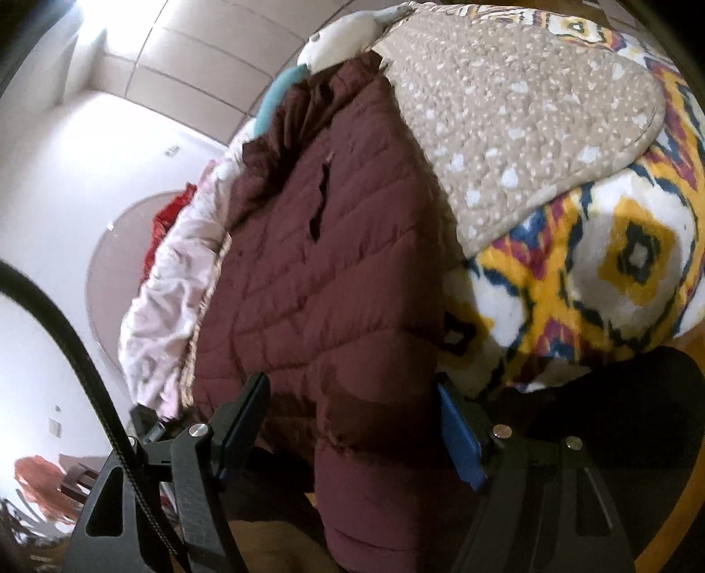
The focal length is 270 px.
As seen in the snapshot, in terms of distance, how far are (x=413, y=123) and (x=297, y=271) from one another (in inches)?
7.28

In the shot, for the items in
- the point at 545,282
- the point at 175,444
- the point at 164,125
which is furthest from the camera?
the point at 164,125

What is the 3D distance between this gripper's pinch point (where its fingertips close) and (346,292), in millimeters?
52

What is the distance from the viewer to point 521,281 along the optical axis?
0.379 feet

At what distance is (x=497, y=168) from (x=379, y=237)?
0.087 m

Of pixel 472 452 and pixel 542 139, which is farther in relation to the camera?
pixel 542 139

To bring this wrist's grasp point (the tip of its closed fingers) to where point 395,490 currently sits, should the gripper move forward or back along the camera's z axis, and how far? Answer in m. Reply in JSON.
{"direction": "back", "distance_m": 0.037}

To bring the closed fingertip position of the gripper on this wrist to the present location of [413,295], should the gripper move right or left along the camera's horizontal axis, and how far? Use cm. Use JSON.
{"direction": "right", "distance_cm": 2.9}

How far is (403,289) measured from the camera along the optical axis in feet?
0.401

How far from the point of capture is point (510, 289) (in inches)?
4.70

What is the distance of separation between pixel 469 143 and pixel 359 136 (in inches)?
4.97

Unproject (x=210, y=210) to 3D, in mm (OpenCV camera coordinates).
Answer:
(-529, -365, 912)

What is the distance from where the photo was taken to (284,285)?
0.247 metres

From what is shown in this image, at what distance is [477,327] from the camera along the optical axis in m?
0.132

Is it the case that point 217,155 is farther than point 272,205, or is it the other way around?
point 217,155

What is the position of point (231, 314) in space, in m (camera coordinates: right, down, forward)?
(-0.160, 0.013, 0.354)

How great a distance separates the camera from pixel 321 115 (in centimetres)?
36.7

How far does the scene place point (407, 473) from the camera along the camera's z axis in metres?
0.096

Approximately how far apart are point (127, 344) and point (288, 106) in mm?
876

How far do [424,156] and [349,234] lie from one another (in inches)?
3.74

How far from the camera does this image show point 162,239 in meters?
1.253

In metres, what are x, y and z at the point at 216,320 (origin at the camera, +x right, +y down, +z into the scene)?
(-0.233, 0.029, 0.443)

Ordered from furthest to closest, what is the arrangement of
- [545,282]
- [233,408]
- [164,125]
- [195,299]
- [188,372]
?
[164,125], [195,299], [188,372], [545,282], [233,408]

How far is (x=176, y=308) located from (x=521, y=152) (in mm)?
962

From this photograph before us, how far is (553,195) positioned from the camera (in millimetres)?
102

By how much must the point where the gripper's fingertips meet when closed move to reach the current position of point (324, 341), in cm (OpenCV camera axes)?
(-1.5, -1.4, 3.0)

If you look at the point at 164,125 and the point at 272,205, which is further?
the point at 164,125
